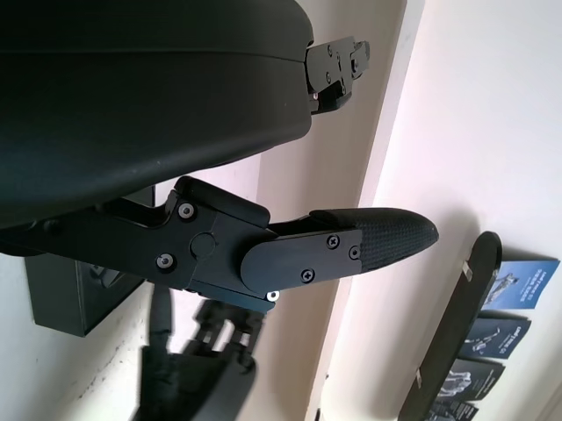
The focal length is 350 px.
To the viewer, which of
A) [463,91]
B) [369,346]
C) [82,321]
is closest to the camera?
[82,321]

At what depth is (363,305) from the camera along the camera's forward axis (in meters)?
0.683

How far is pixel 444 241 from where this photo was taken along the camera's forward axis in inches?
23.95

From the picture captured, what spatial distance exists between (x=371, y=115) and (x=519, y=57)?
21.8cm

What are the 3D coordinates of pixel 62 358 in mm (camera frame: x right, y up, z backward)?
(-138, -96, -218)

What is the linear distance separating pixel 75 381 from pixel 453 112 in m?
0.571

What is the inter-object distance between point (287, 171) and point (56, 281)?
48.3 centimetres

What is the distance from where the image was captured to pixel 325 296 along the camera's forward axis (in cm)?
67.4

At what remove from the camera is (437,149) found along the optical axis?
0.551m

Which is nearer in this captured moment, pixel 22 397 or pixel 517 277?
pixel 22 397

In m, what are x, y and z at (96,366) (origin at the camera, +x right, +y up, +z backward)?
(-0.136, -0.118, -0.254)

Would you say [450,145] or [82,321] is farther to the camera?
[450,145]

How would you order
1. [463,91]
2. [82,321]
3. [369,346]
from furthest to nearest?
[369,346], [463,91], [82,321]

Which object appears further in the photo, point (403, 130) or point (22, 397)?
point (403, 130)

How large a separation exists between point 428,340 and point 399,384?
5.38 inches

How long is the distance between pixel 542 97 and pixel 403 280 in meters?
0.367

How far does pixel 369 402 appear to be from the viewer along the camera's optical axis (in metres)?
0.784

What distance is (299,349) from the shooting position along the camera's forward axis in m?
0.754

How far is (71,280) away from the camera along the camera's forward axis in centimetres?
17.7

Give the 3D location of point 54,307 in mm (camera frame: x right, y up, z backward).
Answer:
(-121, -54, -184)

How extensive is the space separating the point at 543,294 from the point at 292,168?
1.594 ft

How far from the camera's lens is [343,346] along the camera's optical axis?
73.0 cm

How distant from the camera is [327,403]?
2.626 feet
